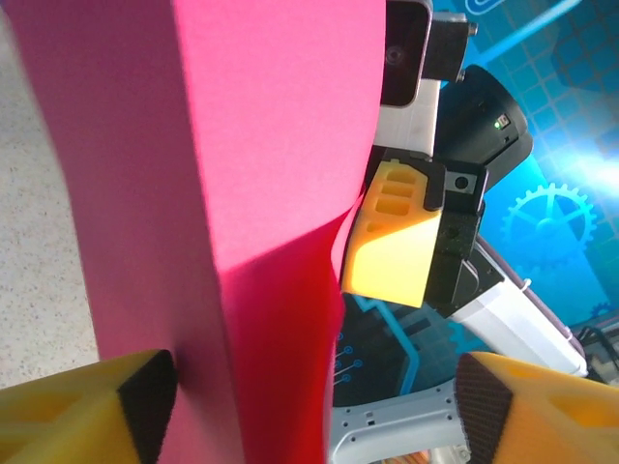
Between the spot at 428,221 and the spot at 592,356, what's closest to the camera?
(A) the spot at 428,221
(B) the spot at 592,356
A
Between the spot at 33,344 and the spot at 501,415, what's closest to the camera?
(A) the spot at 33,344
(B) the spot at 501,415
B
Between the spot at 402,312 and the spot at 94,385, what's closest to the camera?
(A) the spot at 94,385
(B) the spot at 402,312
A
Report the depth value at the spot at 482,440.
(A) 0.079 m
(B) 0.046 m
A
